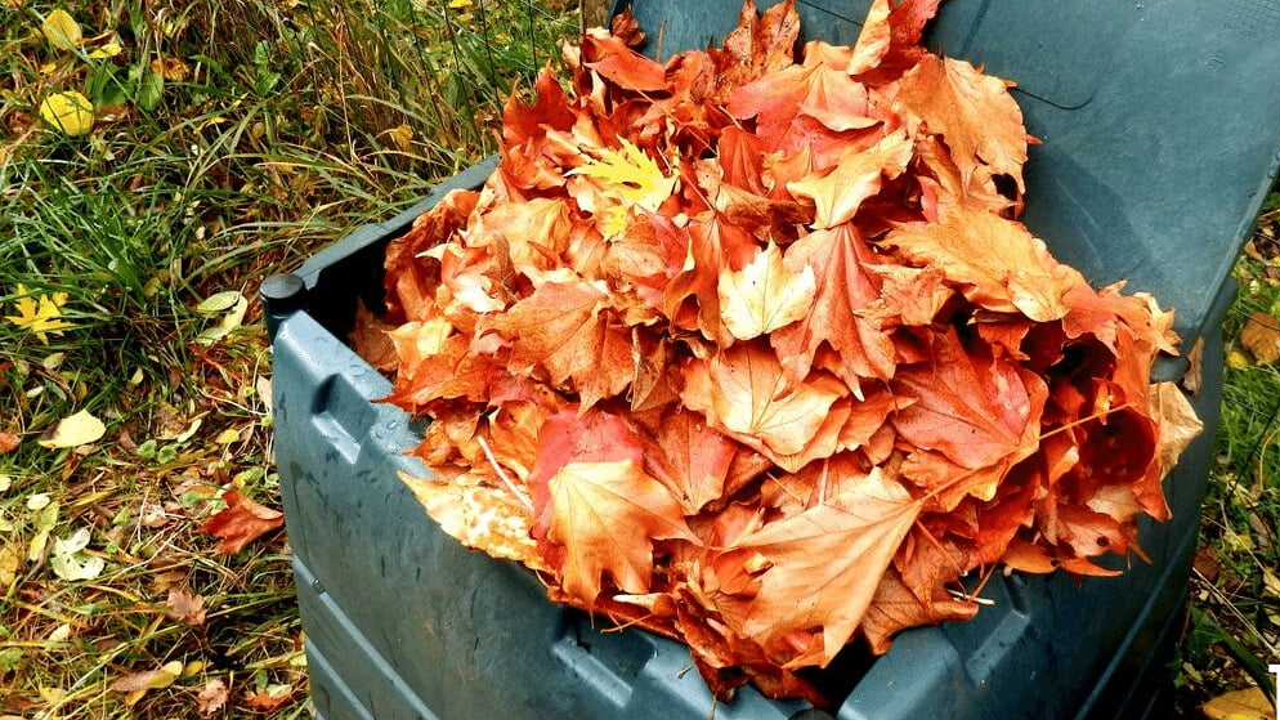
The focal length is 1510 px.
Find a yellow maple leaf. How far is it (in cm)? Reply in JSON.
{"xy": [629, 177], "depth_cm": 136.1}
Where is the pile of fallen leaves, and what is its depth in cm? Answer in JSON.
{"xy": [774, 349], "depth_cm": 118.5}
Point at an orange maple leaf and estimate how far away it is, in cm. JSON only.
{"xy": [824, 569], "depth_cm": 110.4}
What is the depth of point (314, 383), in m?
1.318
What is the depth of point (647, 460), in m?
1.189
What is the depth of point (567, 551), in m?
1.138
